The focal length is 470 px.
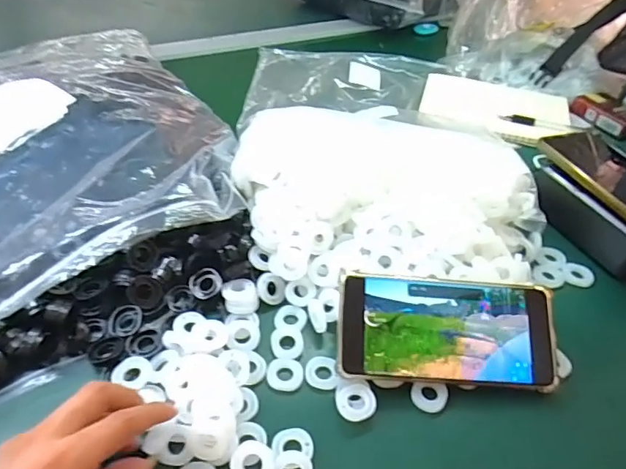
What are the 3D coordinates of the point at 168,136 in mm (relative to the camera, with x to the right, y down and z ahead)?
(-133, -90, 436)

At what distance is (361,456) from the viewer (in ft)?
1.090

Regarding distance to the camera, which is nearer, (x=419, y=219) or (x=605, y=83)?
(x=419, y=219)

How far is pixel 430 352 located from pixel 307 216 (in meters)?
0.163

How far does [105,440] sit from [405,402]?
0.667 feet

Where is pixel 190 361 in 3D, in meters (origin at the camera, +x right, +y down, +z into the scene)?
(-0.090, 0.093, 0.348)

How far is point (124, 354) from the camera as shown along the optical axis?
35.4cm

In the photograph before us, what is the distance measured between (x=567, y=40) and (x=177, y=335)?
68.6 centimetres

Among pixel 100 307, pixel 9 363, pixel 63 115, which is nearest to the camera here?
pixel 9 363

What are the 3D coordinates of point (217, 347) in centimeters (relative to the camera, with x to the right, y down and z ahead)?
(-7.3, 8.6, 36.3)

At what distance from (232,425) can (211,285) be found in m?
0.124

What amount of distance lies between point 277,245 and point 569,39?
0.580 metres

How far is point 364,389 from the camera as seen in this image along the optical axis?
1.130 ft

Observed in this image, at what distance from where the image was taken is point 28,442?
0.794 ft

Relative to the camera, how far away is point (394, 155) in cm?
48.6

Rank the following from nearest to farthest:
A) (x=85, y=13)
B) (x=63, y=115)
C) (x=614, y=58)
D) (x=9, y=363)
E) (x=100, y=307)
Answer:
1. (x=9, y=363)
2. (x=100, y=307)
3. (x=63, y=115)
4. (x=614, y=58)
5. (x=85, y=13)

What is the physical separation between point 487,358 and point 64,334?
317 millimetres

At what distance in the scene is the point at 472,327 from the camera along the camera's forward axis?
359 mm

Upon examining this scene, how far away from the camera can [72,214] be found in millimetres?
321

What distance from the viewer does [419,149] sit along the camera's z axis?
490 mm

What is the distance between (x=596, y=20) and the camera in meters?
0.709

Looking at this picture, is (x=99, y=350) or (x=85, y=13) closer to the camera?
(x=99, y=350)

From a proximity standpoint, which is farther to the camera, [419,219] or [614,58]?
[614,58]
